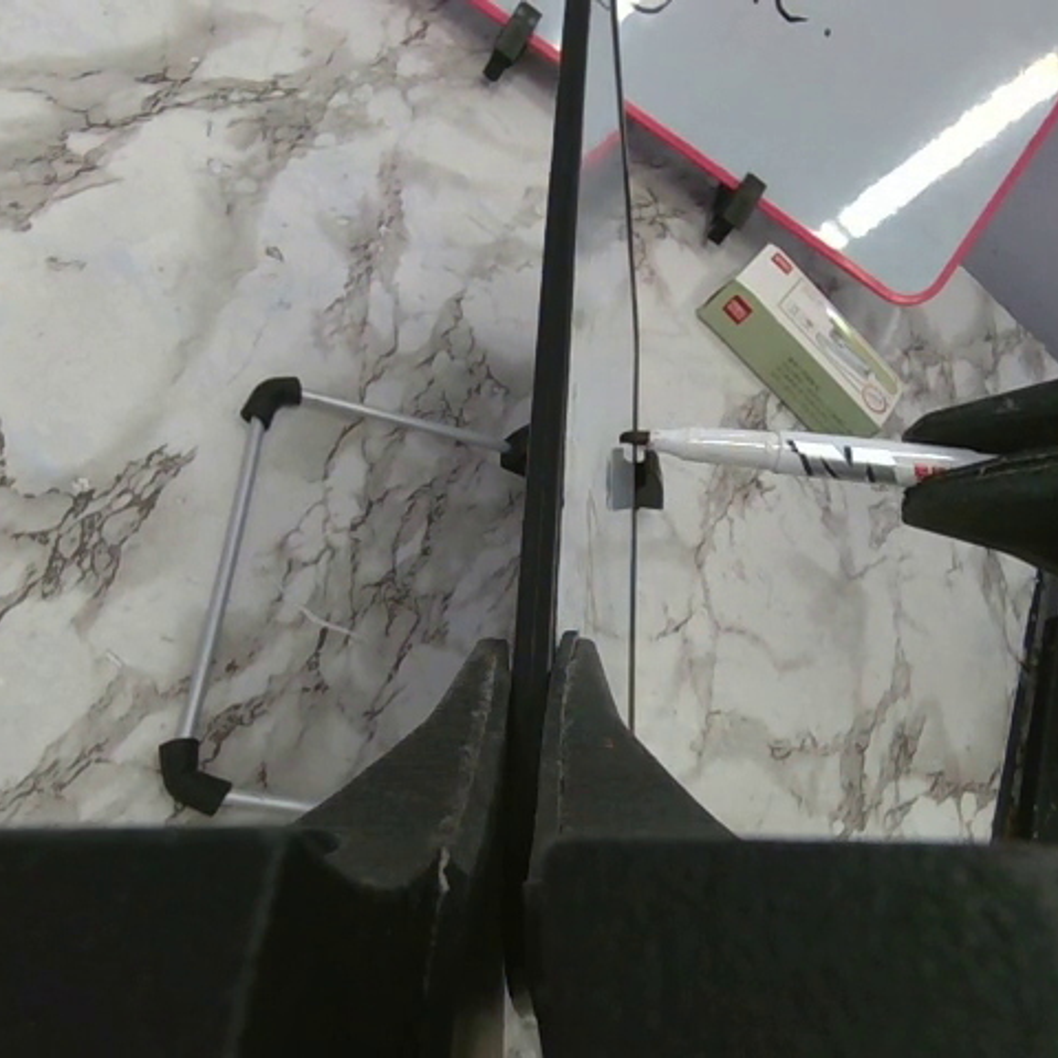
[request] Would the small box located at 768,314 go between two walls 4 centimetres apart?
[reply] no
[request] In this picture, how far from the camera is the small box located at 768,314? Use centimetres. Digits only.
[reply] 49.2
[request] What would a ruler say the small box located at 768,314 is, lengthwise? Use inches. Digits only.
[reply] 4.2
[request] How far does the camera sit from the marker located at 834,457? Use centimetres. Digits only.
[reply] 21.5
